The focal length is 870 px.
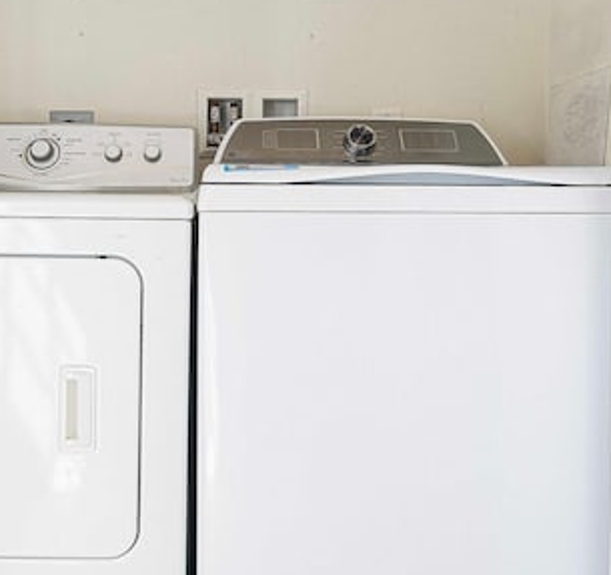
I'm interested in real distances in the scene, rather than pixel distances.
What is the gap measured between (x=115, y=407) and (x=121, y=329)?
0.39 ft

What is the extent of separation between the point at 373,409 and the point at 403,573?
9.8 inches

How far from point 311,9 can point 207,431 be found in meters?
1.10

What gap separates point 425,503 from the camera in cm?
135

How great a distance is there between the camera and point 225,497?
4.33 feet

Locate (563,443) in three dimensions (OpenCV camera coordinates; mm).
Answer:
(376, 228, 1384)

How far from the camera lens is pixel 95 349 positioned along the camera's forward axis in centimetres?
131

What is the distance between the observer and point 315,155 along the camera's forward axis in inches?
62.8

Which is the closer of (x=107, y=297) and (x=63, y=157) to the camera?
(x=107, y=297)

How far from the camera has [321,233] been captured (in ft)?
4.27

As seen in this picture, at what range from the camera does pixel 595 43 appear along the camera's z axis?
1.83 metres

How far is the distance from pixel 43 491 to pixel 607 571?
0.86 m

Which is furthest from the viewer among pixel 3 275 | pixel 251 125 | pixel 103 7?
pixel 103 7

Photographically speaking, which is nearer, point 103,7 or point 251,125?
point 251,125

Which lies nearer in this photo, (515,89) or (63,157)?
(63,157)

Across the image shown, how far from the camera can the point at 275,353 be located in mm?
1309

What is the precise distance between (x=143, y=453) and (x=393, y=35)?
1.17 meters

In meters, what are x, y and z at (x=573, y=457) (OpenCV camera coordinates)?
(0.39, 0.25, 1.39)

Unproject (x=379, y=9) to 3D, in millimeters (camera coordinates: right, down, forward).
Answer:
(168, -643, 2013)

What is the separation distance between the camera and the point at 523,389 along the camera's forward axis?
1366mm

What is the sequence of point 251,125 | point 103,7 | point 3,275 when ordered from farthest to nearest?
1. point 103,7
2. point 251,125
3. point 3,275

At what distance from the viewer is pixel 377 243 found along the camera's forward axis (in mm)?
1314

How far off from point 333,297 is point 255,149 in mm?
406
